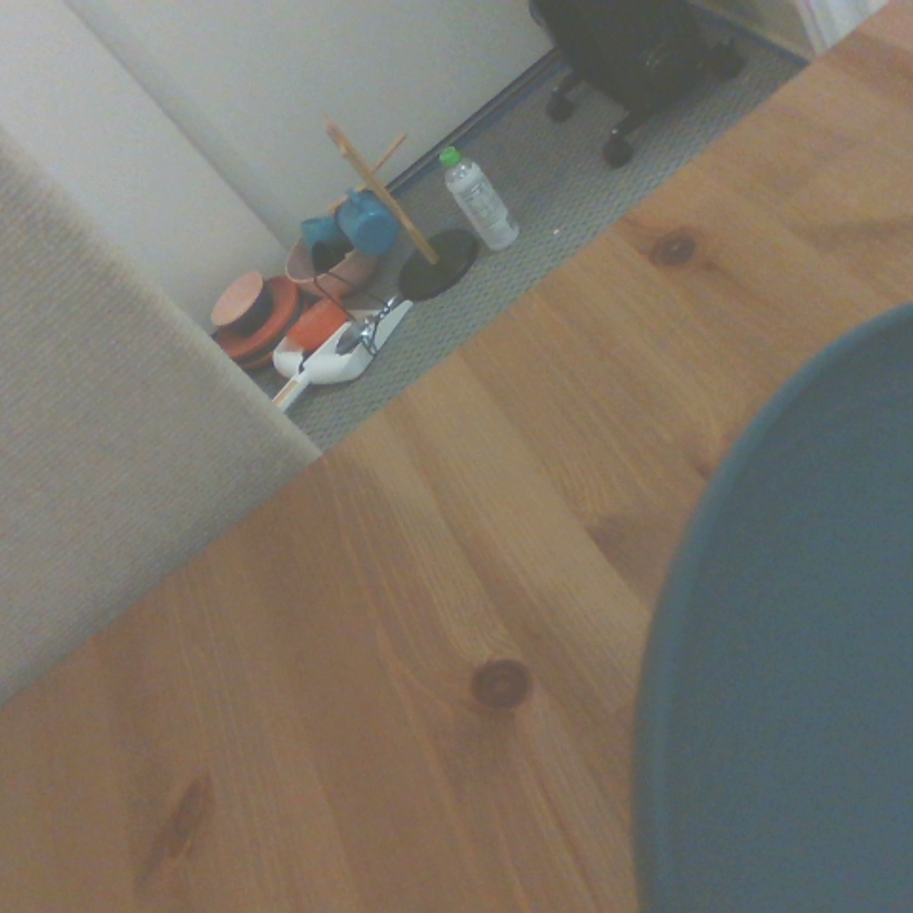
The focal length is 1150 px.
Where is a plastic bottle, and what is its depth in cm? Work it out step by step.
Pixel: (480, 202)
Opposite edges: (445, 151), (508, 246)
Size in the image = sqrt((508 - 445)**2 + (246 - 151)**2) = 114 px
Physical size ~ 22.1 cm
Depth = focal length * physical size / size in the image = 1150 * 22.1 / 114 = 222.9 cm
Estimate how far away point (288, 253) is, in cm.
265.3
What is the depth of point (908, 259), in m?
0.445
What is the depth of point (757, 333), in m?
0.466
